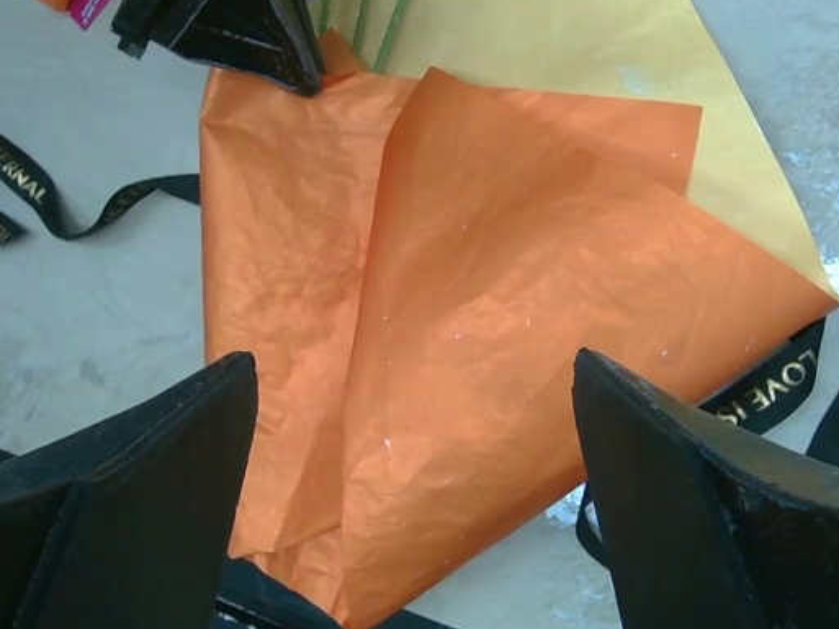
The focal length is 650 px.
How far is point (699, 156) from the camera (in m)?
0.310
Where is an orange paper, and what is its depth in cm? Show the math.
Location: (414, 314)
Edge pixels: (306, 100), (573, 486)
Span in pixels = sqrt((573 - 306)^2 + (486 - 100)^2) = 469 px
Physical span ≈ 23.5 cm
Depth = focal length * physical span / span in pixels = 650 * 23.5 / 469 = 32.6 cm
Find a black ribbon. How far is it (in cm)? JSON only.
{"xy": [10, 164], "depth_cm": 44.2}
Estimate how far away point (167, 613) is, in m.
0.097
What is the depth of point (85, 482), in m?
0.074
